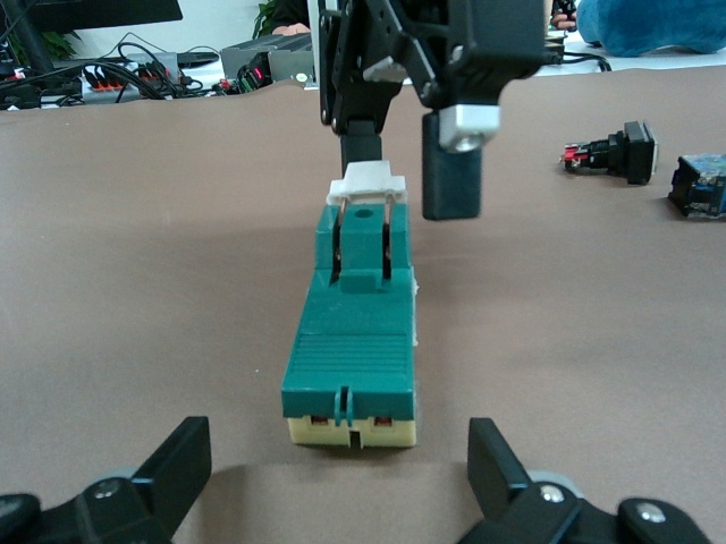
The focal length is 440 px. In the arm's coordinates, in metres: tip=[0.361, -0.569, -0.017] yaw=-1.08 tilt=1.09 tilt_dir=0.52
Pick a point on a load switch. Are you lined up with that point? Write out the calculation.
Load switch: pixel (353, 329)
Spot straight below the gripper: (338, 443)
Error right in the picture ≈ 0.009 m
Error up in the picture ≈ 0.020 m
Picture right, in the arm's axes = (cos(yaw), sin(yaw)) = (cos(-1.08), sin(-1.08)) = (0.471, -0.882)
Picture up, in the arm's axes = (-sin(yaw), cos(yaw)) = (0.882, 0.471)
Move = error right · picture right + error up · picture up = 0.009 · (0.471, -0.882) + 0.020 · (0.882, 0.471) = (0.022, 0.001) m
Goal = tip + move = (0.361, -0.569) + (0.022, 0.001) = (0.383, -0.568) m
Length of the move = √(0.022² + 0.001²) = 0.022 m
Lined up (within 0.02 m)? 0.022 ≥ 0.02, so no
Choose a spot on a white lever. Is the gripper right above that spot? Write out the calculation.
White lever: pixel (365, 184)
Spot straight below the gripper: (338, 443)
Error right in the picture ≈ 0.014 m
Error up in the picture ≈ 0.100 m
Picture right, in the arm's axes = (cos(yaw), sin(yaw)) = (cos(-1.08), sin(-1.08)) = (0.471, -0.882)
Picture up, in the arm's axes = (-sin(yaw), cos(yaw)) = (0.882, 0.471)
Move = error right · picture right + error up · picture up = 0.014 · (0.471, -0.882) + 0.100 · (0.882, 0.471) = (0.095, 0.035) m
Goal = tip + move = (0.361, -0.569) + (0.095, 0.035) = (0.456, -0.534) m
Length of the move = √(0.095² + 0.035²) = 0.101 m
Lined up (within 0.02 m)? 0.101 ≥ 0.02, so no
